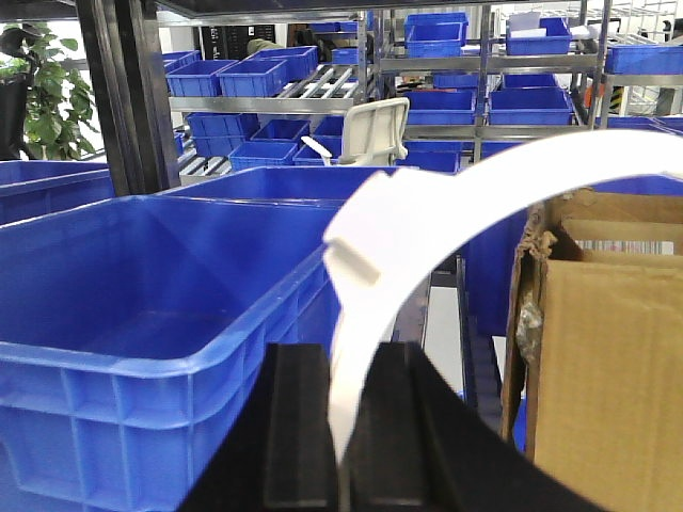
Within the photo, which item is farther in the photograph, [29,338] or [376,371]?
[29,338]

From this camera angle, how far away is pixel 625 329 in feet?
0.982

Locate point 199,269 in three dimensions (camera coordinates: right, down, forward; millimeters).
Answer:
(-184, 40, 689)

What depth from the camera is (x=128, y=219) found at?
0.665 meters

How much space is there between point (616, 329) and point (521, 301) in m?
0.053

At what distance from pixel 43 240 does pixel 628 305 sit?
1.699 feet

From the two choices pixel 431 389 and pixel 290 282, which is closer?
pixel 431 389

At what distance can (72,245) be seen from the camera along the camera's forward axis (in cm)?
57.3

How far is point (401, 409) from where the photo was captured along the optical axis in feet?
0.309

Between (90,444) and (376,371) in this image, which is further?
(90,444)

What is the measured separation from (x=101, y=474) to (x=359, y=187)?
0.752 m

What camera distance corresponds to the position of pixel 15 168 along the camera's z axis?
1060 millimetres

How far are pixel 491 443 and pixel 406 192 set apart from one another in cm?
4.9

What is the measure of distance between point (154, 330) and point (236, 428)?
2.026 ft

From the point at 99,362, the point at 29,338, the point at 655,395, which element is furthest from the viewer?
the point at 29,338

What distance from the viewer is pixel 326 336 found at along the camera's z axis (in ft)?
1.567

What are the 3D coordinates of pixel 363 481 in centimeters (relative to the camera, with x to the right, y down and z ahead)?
(0.3, 3.6, 7.9)

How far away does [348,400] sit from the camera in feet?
0.315

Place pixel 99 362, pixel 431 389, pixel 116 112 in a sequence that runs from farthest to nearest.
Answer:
pixel 116 112, pixel 99 362, pixel 431 389

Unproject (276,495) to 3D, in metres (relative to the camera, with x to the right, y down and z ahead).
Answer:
(-0.009, 0.035, 0.072)

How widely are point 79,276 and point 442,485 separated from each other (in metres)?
0.593

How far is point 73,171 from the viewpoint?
1028 mm

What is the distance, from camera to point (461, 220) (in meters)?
0.101
